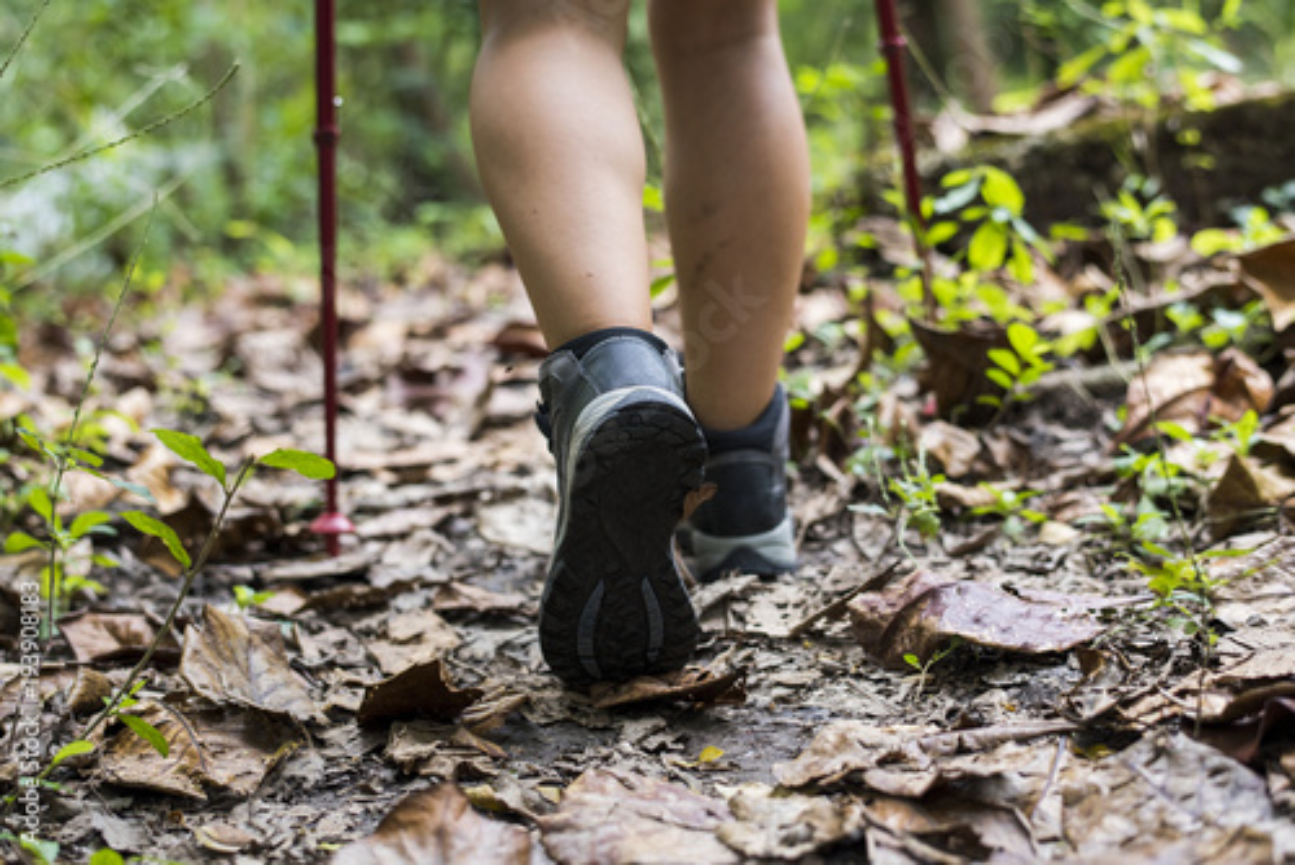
What's the z-distance of the hiking boot at (x=617, y=511) from the camera? A rough figure will do.

The camera is 1.2 m from the hiking boot at (x=617, y=511).

What's the z-distance of the thin twig at (x=845, y=602) from the camera? A rough figure will do.

The camera is 1.3 m from the thin twig at (x=845, y=602).

What's the z-distance of the dry fallen leaf at (x=964, y=620) from the camera? A rough figure will do.

The camera is 1.2 m from the dry fallen leaf at (x=964, y=620).

What's the z-distance of the surface at (x=563, y=622) from the camera? A rough figure will do.

The camera is 1.2 m from the surface at (x=563, y=622).

What's the z-distance of the surface at (x=1114, y=547) from the camera? A rough figure will do.

The camera is 1.4 m from the surface at (x=1114, y=547).

What's the z-distance of the surface at (x=462, y=609) from the camera? A rough figure will do.

The camera is 1.5 m from the surface at (x=462, y=609).

depth of the surface at (x=742, y=229)
A rough figure will do.

It's about 1.4 m away.

